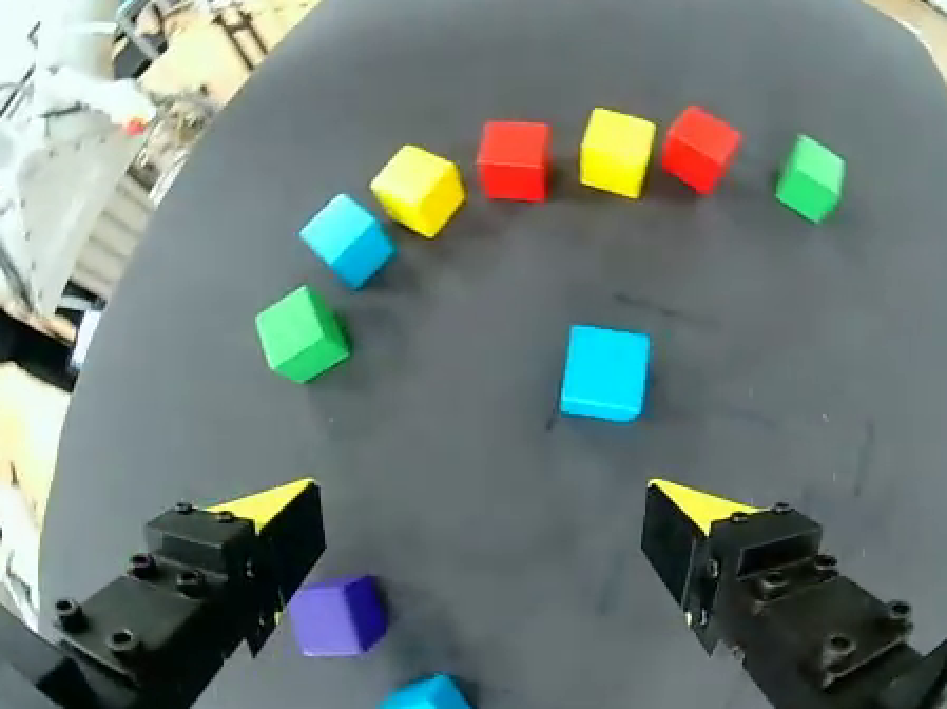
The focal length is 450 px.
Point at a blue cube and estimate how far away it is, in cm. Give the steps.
Location: (604, 361)
Opposite edges: (566, 368), (644, 379)
Apparent size = √((644 − 566)² + (379 − 368)²) = 79 px
Physical size ≈ 3.0 cm
Distance = focal length × physical size ÷ apparent size = 450 × 3.0 ÷ 79 = 17.1 cm
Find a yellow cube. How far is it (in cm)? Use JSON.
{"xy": [416, 186], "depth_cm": 20.0}
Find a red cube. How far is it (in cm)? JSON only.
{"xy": [703, 144], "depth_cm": 19.3}
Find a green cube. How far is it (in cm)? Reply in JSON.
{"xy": [300, 330], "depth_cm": 18.3}
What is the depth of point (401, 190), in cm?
20.1
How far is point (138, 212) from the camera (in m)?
0.465
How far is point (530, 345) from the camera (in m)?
0.200
